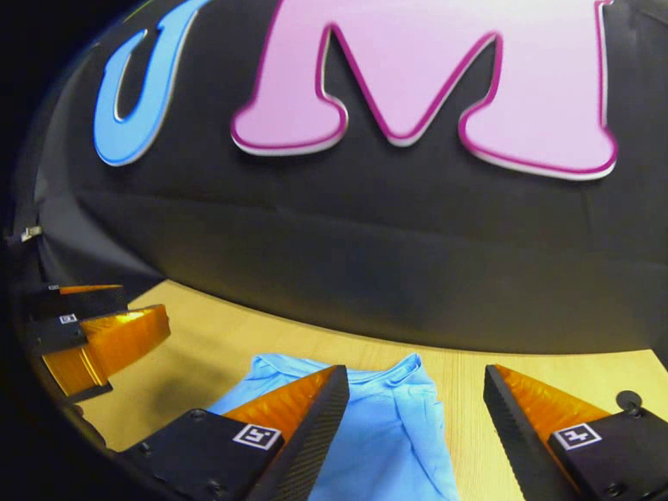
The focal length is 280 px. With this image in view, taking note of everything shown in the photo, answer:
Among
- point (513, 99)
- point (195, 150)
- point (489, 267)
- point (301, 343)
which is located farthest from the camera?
point (301, 343)

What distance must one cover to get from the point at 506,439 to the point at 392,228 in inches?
8.73

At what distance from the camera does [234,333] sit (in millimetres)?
454

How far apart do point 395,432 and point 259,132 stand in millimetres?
387

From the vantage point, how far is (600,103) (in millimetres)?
115

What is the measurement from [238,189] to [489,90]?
0.272 meters

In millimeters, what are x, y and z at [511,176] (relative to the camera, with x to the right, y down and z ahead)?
(143, -72, 187)

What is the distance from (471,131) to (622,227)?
0.640 ft

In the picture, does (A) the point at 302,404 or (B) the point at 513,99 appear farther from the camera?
(B) the point at 513,99

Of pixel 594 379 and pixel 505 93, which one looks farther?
pixel 594 379

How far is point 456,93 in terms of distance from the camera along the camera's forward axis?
0.166 metres

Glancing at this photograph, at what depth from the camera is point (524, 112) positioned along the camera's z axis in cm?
15.3

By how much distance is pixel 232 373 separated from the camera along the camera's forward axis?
0.364m

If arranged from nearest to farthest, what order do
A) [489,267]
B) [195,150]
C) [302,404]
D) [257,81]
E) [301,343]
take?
1. [302,404]
2. [257,81]
3. [489,267]
4. [195,150]
5. [301,343]

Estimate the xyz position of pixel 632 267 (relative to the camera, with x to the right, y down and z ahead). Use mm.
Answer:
(328, 25, 175)

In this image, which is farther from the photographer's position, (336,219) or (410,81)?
(336,219)

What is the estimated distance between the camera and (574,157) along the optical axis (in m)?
0.152

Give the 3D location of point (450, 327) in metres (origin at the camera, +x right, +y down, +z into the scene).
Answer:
(0.150, 0.119, 0.333)

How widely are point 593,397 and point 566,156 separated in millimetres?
375

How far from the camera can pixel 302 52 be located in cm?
18.4

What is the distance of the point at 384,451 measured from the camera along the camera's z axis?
22.9 centimetres

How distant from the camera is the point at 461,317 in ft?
1.027

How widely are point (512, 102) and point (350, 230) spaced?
8.02 inches
